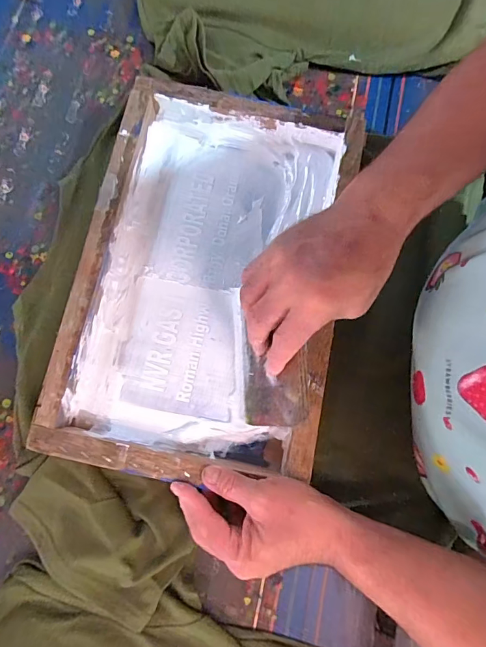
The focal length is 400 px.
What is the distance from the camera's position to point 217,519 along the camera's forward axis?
1.180 feet

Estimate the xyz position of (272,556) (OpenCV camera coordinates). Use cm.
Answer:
(2.4, 19.1, 33.3)

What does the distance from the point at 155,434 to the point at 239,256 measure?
22.0cm

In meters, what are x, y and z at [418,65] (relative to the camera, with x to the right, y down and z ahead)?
(0.231, -0.341, 0.537)

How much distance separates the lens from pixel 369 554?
0.333 meters

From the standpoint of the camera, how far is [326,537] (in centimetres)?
33.4

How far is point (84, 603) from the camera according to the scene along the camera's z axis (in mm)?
397

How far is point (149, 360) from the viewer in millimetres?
449

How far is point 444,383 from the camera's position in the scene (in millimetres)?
341

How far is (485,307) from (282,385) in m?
0.172

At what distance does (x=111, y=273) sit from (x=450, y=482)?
1.313 feet

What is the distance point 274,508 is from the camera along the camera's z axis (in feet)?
1.114

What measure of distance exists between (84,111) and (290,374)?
17.68 inches

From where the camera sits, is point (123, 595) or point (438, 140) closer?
point (438, 140)

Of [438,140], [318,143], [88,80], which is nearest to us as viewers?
[438,140]

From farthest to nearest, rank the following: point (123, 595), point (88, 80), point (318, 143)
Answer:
1. point (88, 80)
2. point (318, 143)
3. point (123, 595)

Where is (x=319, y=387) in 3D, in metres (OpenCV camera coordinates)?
(0.077, 0.065, 0.408)

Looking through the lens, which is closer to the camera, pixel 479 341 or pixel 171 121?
pixel 479 341

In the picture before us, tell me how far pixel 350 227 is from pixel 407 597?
295mm

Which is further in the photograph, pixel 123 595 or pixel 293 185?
pixel 293 185

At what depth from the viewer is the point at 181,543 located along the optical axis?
0.407 metres

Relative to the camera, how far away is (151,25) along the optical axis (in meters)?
0.549

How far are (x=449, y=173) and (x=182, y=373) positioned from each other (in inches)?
12.35
